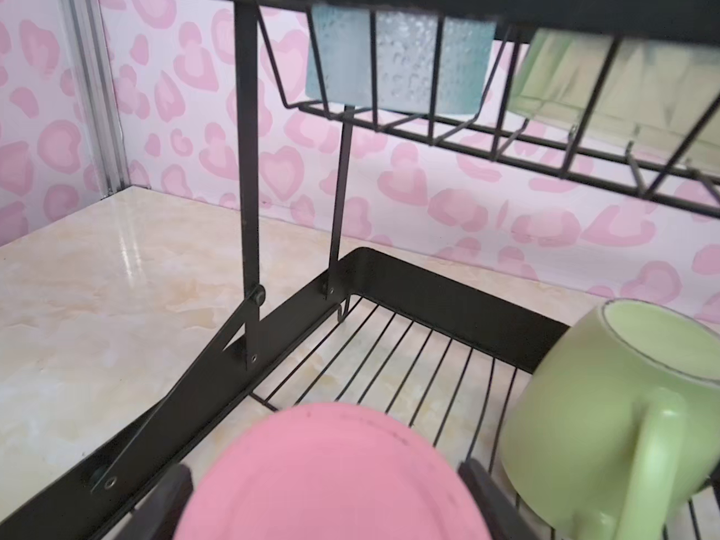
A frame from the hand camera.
> If I poke the green mug on its left side, will it slide toward the centre of the photo?
no
> Is it accurate to tell a viewer of this photo that the pink cup sits on the left side of the green mug?
yes
> Is the sign of range_to(the pink cup) minus range_to(the green mug) positive or negative?
negative
> If this were one lens of a stereo pair, which would show the smaller disparity between left and right images: the pink cup or the green mug?
the green mug
